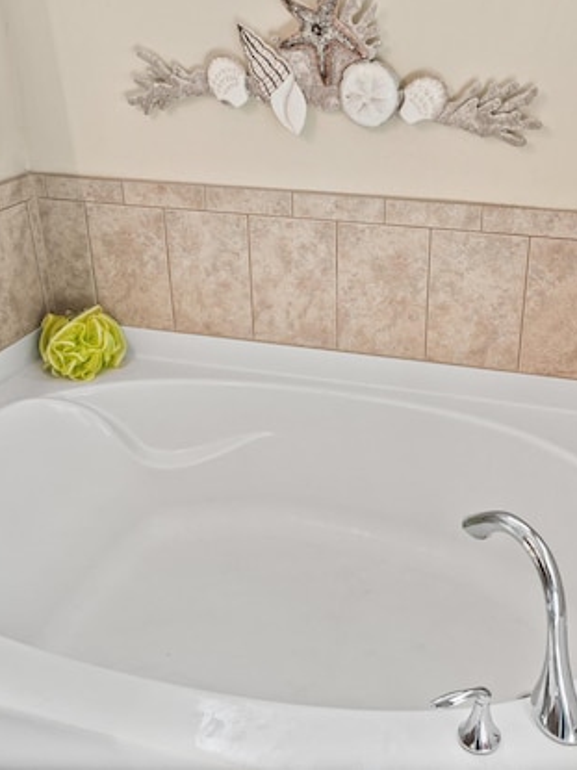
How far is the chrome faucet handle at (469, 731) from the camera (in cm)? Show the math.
Endpoints: (464, 688), (479, 755)
Real span ≈ 9.3 cm
Apparent span = √((479 − 464)² + (755 − 688)²) = 69 px
Focal length ≈ 860 px
Depth = focal length × real span / apparent span = 860 × 9.3 / 69 = 115.9 cm
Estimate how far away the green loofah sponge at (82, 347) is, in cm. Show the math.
Endpoints: (38, 344), (127, 344)
Real span ≈ 23.0 cm
Apparent span = 127 − 38 = 89 px
Depth = focal length × real span / apparent span = 860 × 23.0 / 89 = 222.2 cm
